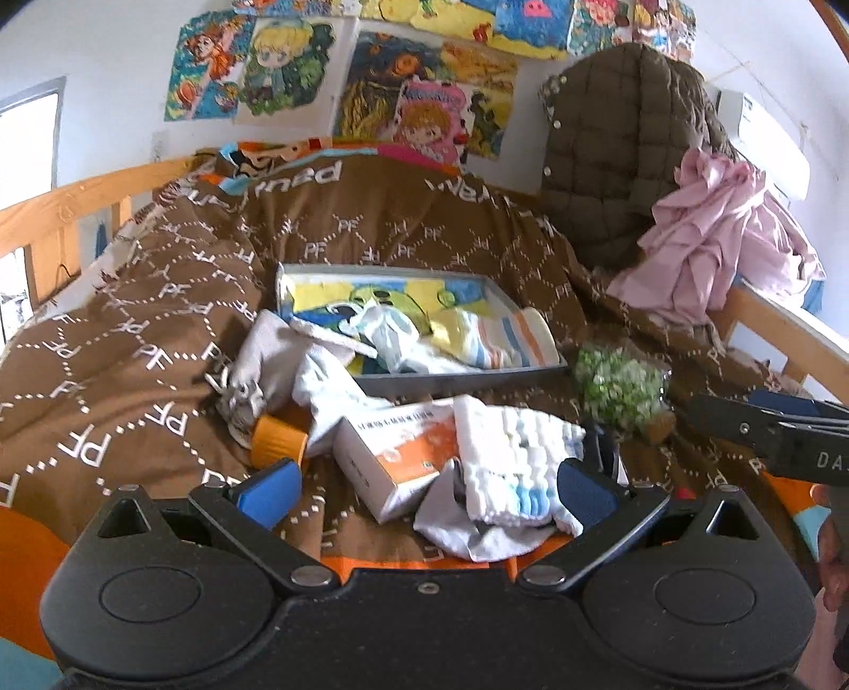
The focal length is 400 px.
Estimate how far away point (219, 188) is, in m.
0.719
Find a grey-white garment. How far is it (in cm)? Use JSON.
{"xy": [443, 520], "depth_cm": 28.0}
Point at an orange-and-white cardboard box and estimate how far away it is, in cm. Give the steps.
Pixel: (393, 451)
Opposite edges: (343, 471), (458, 454)
Size in pixels = sqrt((458 - 343)**2 + (471 - 454)**2) = 116 px
Actual size ~ 9.0 cm
Depth = focal length * actual size / size in pixels = 400 * 9.0 / 116 = 31.0 cm
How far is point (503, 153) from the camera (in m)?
1.131
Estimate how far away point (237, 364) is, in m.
0.307
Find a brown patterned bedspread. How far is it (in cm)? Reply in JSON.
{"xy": [104, 391], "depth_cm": 20.2}
